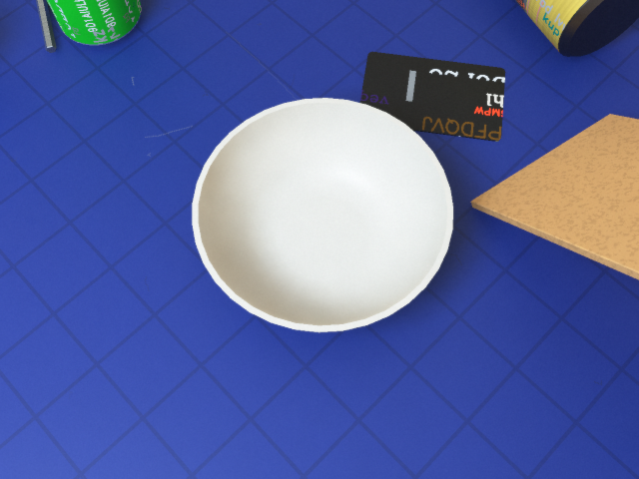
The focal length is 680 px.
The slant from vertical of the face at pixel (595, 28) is 0°.
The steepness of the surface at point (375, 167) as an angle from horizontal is 45°.
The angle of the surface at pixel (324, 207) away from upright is 90°.
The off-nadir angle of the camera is 24°.
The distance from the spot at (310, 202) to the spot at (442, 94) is 4 in.
